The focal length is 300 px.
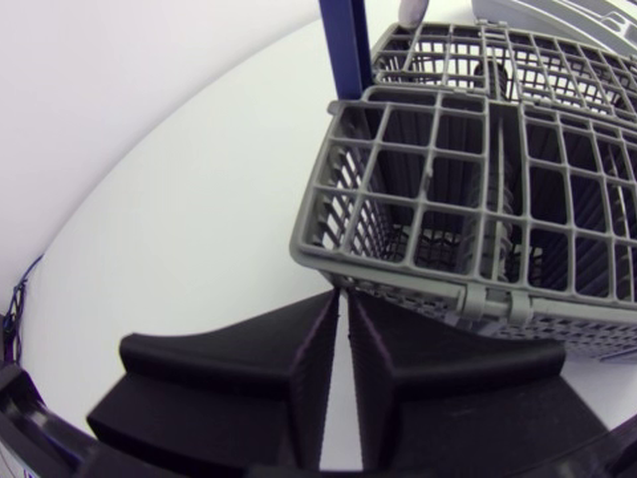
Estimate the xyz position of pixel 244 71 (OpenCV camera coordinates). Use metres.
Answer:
(-0.119, -0.256, 0.404)

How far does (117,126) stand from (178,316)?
0.350m

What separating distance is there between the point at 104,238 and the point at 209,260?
0.206m

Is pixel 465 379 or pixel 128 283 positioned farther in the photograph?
pixel 128 283

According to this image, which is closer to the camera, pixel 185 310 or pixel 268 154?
pixel 185 310

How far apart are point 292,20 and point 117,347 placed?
0.550 metres

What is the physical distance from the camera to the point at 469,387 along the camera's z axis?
37 millimetres

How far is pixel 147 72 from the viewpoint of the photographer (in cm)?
35.7

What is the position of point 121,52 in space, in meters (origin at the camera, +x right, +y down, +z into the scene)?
(-0.299, -0.262, 0.307)

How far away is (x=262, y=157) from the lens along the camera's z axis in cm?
29.0

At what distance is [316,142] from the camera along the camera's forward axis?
275 millimetres

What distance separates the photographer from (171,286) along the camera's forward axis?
0.252 meters

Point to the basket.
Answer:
[530,199]

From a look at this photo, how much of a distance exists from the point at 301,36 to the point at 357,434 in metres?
0.519

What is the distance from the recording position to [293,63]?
369mm

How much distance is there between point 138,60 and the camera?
334 millimetres

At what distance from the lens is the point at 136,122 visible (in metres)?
0.400

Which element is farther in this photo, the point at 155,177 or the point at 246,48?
the point at 246,48
